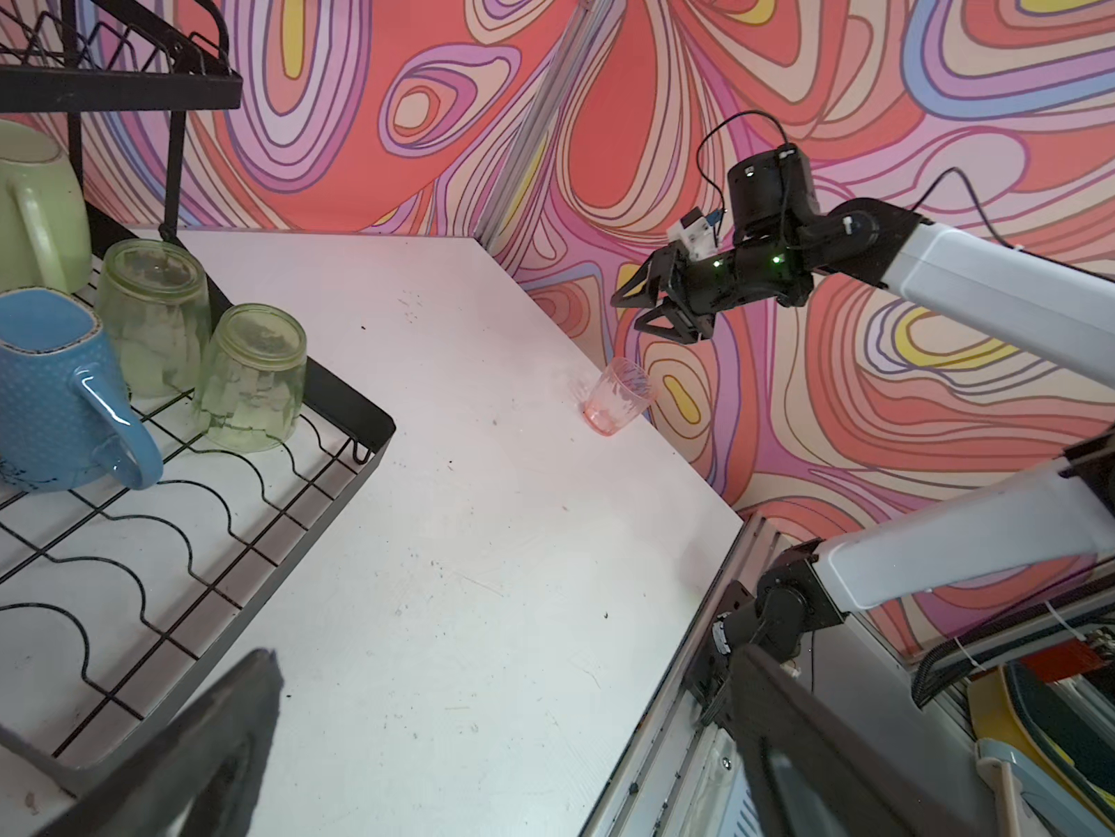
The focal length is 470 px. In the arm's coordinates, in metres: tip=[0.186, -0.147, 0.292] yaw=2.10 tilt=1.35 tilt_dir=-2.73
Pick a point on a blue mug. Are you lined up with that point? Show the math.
Blue mug: pixel (51, 428)
Where the gripper would land, going straight down: below the image
Gap right in the image ≈ -0.193 m
Gap up in the image ≈ 0.169 m
Image right, in the arm's axes = (cos(yaw), sin(yaw)) = (cos(2.10), sin(2.10)) = (-0.505, 0.863)
Image up, in the arm's axes = (-sin(yaw), cos(yaw)) = (-0.863, -0.505)
Move = gap right * image right + gap up * image up = -0.193 * (-0.505, 0.863) + 0.169 * (-0.863, -0.505) = (-0.048, -0.252) m
New position = tip + move = (0.186, -0.147) + (-0.048, -0.252) = (0.138, -0.399) m
Distance to move = sqrt((-0.048)^2 + (-0.252)^2) = 0.257 m
Lined up (within 0.02 m)? 0.257 >= 0.02, so no
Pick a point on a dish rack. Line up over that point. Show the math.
Dish rack: pixel (61, 612)
Where the gripper would land, going straight down: below the image
Gap right in the image ≈ -0.152 m
Gap up in the image ≈ 0.102 m
Image right, in the arm's axes = (cos(yaw), sin(yaw)) = (cos(2.10), sin(2.10)) = (-0.505, 0.863)
Image up, in the arm's axes = (-sin(yaw), cos(yaw)) = (-0.863, -0.505)
Move = gap right * image right + gap up * image up = -0.152 * (-0.505, 0.863) + 0.102 * (-0.863, -0.505) = (-0.011, -0.183) m
New position = tip + move = (0.186, -0.147) + (-0.011, -0.183) = (0.175, -0.330) m
Distance to move = sqrt((-0.011)^2 + (-0.183)^2) = 0.183 m
Lined up before the move (within 0.02 m)? 0.183 >= 0.02, so no
